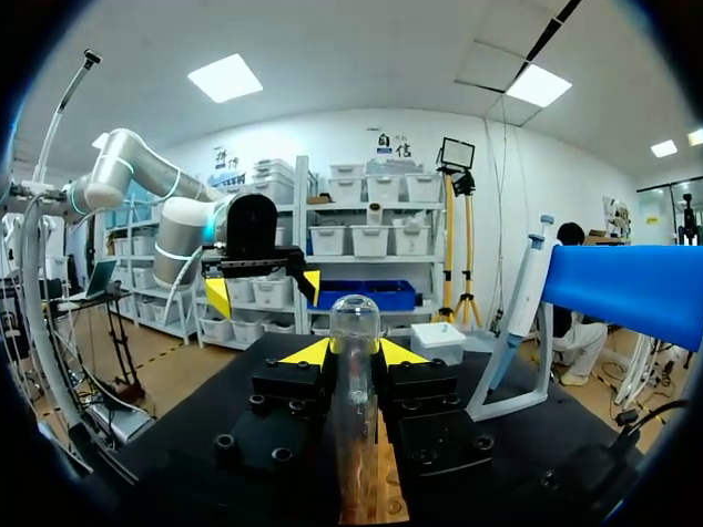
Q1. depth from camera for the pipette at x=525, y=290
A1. 20.8 cm

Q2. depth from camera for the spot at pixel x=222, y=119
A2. 215.9 cm

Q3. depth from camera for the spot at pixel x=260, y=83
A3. 161.0 cm

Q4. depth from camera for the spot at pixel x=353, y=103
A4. 214.6 cm

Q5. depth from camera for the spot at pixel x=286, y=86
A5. 177.4 cm

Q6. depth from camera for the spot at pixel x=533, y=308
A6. 20.1 cm

